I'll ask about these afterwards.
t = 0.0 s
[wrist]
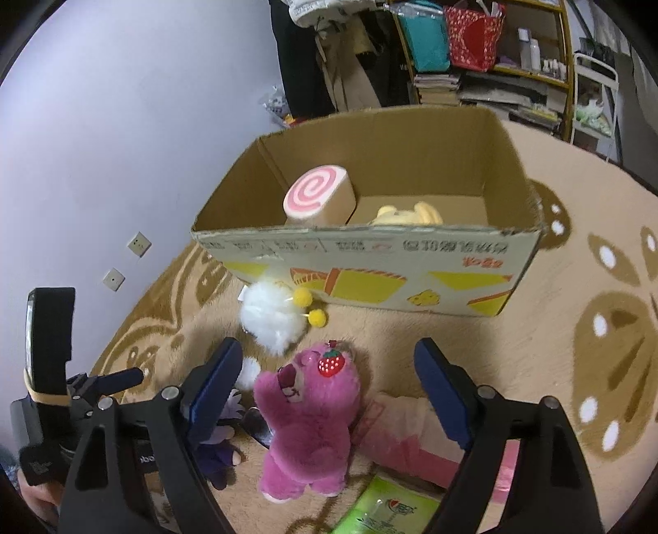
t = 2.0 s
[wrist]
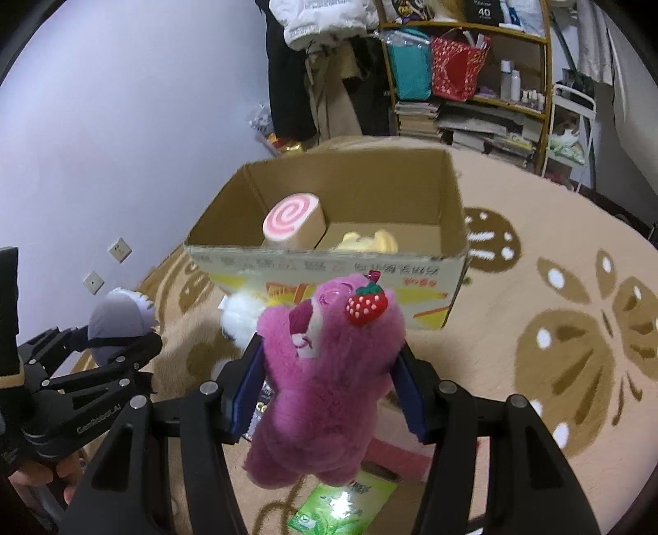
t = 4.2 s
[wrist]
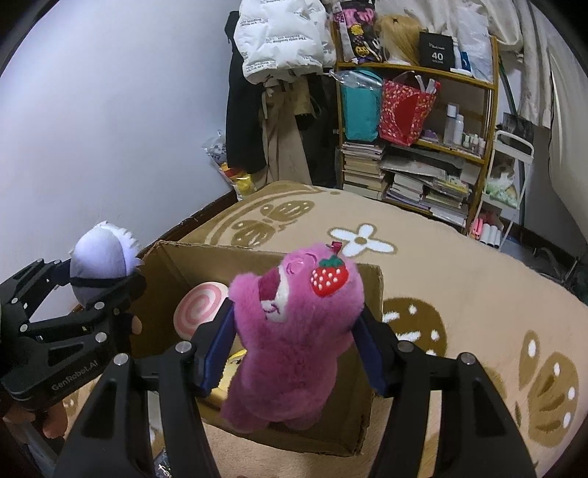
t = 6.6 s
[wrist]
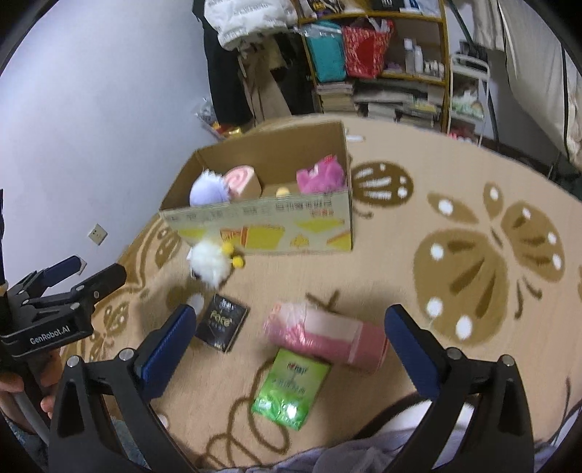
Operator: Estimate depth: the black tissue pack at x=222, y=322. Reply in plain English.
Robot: From where the picture was taken, the black tissue pack at x=222, y=322 is about 247 millimeters away.
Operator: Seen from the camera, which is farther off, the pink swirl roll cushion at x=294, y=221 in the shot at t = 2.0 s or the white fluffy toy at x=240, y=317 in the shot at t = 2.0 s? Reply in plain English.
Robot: Between the pink swirl roll cushion at x=294, y=221 in the shot at t = 2.0 s and the white fluffy toy at x=240, y=317 in the shot at t = 2.0 s, the object deeper in the scene is the pink swirl roll cushion.
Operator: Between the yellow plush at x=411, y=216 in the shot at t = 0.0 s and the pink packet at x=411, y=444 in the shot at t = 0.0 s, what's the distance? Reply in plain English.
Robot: Straight-line distance, the yellow plush at x=411, y=216 in the shot at t = 0.0 s to the pink packet at x=411, y=444 in the shot at t = 0.0 s: 177 millimeters.
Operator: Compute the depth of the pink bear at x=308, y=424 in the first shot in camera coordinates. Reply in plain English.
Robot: The pink bear at x=308, y=424 in the first shot appears at a camera distance of 132 millimeters.
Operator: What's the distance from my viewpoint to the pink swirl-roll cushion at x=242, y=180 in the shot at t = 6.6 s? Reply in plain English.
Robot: The distance between the camera and the pink swirl-roll cushion at x=242, y=180 in the shot at t = 6.6 s comes out to 332 millimeters.
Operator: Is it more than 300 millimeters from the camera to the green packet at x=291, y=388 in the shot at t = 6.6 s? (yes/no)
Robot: No
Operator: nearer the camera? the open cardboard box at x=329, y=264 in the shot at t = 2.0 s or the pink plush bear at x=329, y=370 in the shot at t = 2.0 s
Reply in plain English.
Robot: Between the pink plush bear at x=329, y=370 in the shot at t = 2.0 s and the open cardboard box at x=329, y=264 in the shot at t = 2.0 s, the nearer to the camera turns out to be the pink plush bear.
